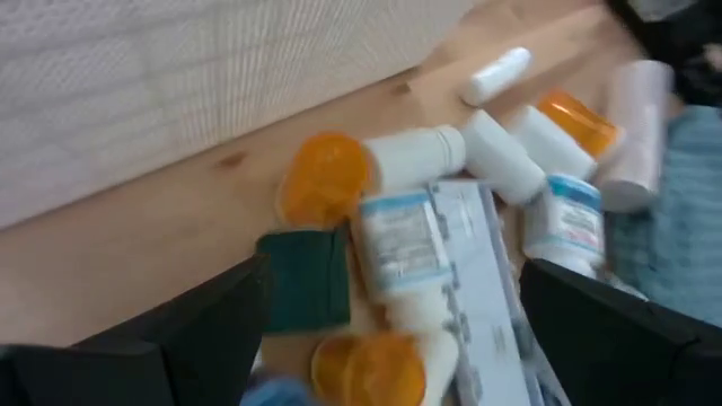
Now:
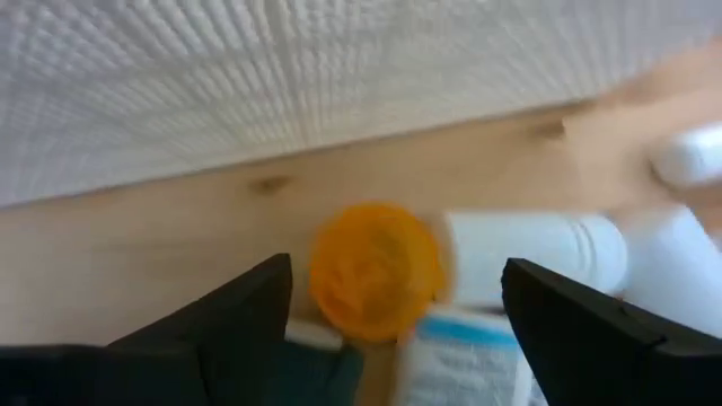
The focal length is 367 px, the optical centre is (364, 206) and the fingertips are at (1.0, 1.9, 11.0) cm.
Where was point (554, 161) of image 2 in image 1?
[409, 107]
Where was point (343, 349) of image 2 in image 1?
[334, 228]
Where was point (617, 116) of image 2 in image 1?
[435, 74]
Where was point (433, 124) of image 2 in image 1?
[332, 96]
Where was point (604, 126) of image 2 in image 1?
[429, 81]
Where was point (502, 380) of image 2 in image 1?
[421, 219]
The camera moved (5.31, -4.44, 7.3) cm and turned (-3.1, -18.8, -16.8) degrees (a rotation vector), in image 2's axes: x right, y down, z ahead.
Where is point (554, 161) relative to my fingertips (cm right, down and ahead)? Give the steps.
Match in image 1: (409, 107)
Lens distortion: small
With the camera's turn undone = (409, 107) rotated by (3.1, 18.8, 16.8) degrees = (577, 111)
Disparity in y = 111 − 161 = -50 px
Pixels from centre = 111 − 206 = -95 px
Depth = (focal length × move down − pixels from centre × move ahead) / disparity = (367 × (-4.44) − (-95) × 7.3) / (-50) = (-1629.48 − (-693.5)) / (-50) = -935.98 / (-50) = 18.7 cm
Right of the camera = (x − centre x) × depth / focal length = (554 − 364) × 18.7 / 367 = 9.7 cm
Down from the camera = (y − centre y) × depth / focal length = (161 − 206) × 18.7 / 367 = -2.3 cm
Offset = (right, down, depth) − fingertips = (9.7, -2.3, 18.7) − (1.0, 1.9, 11.0) = (8.7, -4.2, 7.7) cm
Would closing now pinch that exact spot? no
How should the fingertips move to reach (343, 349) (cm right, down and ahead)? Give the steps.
Match in image 1: (334, 228)
Lens distortion: small
With the camera's turn undone = (334, 228) rotated by (3.1, 18.8, 16.8) degrees = (452, 217)
Disparity in y = 217 − 349 = -132 px
Pixels from centre = 217 − 206 = 11 px
Depth = (focal length × move down − pixels from centre × move ahead) / disparity = (367 × (-4.44) − 11 × 7.3) / (-132) = (-1629.48 − 80.3) / (-132) = -1709.78 / (-132) = 13.0 cm
Right of the camera = (x − centre x) × depth / focal length = (343 − 364) × 13.0 / 367 = -0.7 cm
Down from the camera = (y − centre y) × depth / focal length = (349 − 206) × 13.0 / 367 = 5.1 cm
Offset = (right, down, depth) − fingertips = (-0.7, 5.1, 13.0) − (1.0, 1.9, 11.0) = (-1.7, 3.2, 2.0) cm
Would closing now pinch that exact spot? no
